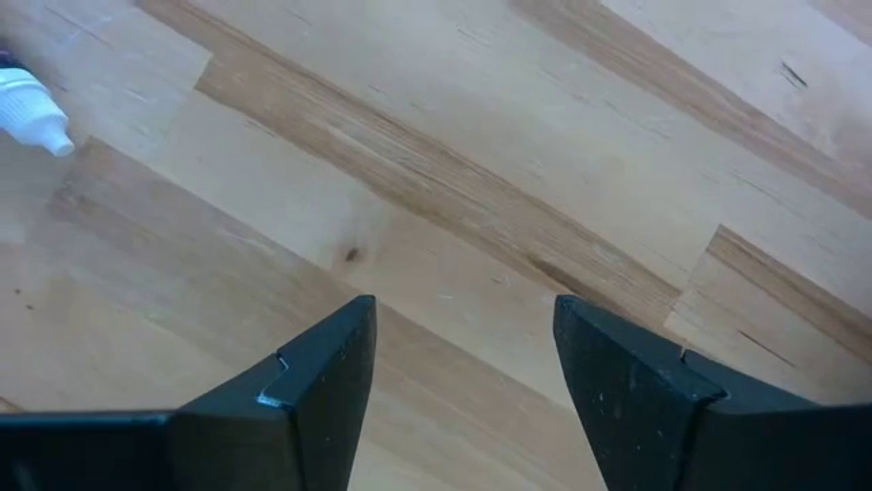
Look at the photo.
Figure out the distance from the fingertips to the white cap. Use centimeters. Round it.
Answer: 14 centimeters.
